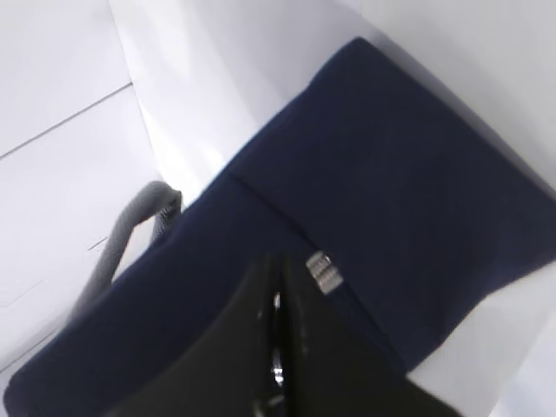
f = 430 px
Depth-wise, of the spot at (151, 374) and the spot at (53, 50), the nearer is the spot at (151, 374).
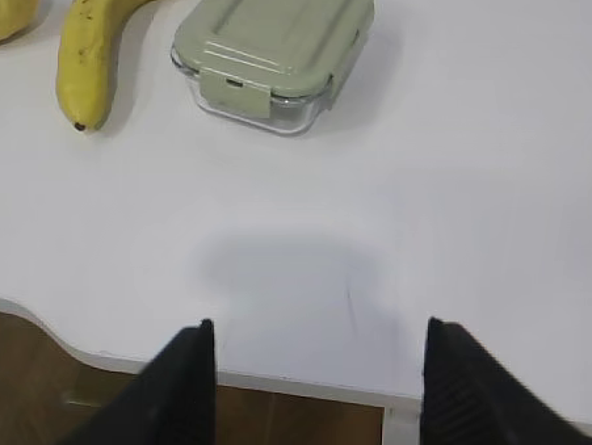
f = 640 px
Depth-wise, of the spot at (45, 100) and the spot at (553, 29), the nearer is the spot at (45, 100).
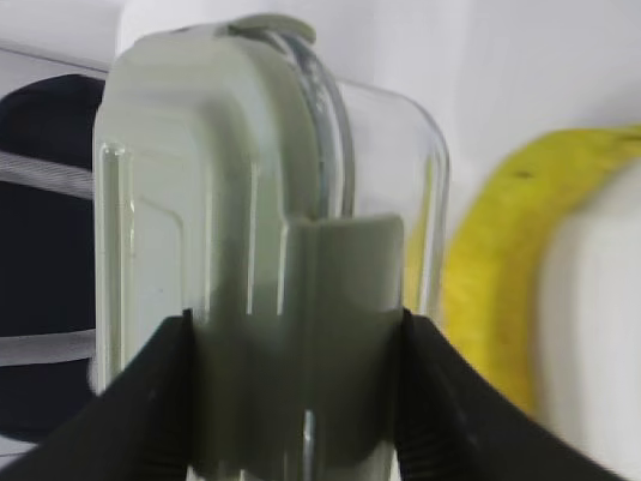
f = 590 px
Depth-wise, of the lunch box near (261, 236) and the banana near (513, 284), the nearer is the lunch box.
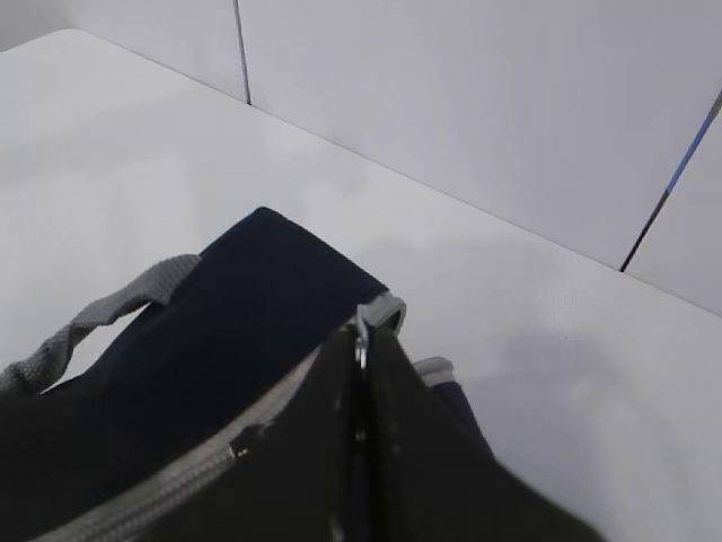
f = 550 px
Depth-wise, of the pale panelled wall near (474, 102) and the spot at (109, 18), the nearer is the pale panelled wall near (474, 102).
